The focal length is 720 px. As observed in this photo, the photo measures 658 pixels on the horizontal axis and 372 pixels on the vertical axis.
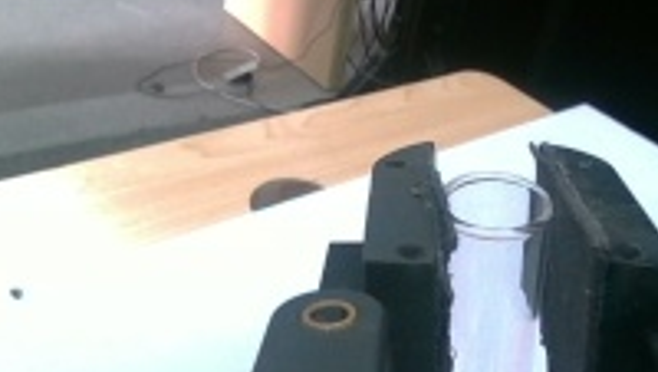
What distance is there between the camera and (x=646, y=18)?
1.121 m

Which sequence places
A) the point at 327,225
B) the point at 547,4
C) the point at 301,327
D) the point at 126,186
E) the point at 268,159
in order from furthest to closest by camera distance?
the point at 547,4 > the point at 268,159 > the point at 126,186 > the point at 327,225 > the point at 301,327

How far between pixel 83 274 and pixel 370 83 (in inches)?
55.12

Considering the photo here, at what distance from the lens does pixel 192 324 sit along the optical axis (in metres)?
0.294

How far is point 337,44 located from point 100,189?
1484 mm

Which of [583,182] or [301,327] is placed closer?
[301,327]

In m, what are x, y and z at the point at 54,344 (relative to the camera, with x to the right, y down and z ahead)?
(-0.101, 0.059, 0.278)

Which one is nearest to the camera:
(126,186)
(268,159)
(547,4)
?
(126,186)

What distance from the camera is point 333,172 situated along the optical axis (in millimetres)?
433

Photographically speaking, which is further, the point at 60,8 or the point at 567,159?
the point at 60,8

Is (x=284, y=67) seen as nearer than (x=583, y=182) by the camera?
No

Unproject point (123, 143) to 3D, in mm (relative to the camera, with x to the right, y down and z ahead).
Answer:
(-441, -92, 1620)

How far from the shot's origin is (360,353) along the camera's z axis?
0.067m

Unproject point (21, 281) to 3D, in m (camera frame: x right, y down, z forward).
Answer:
(-0.133, 0.042, 0.329)

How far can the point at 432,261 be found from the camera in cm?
7.8

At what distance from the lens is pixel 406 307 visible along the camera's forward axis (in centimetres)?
8.0

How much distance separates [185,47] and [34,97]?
1.518 ft

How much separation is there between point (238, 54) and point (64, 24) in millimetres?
475

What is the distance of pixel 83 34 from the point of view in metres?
2.026

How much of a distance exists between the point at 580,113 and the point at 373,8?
127.0 centimetres

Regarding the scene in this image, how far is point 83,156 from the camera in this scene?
5.103ft

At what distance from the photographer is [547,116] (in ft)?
1.614

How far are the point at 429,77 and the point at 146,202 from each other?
1.148 metres
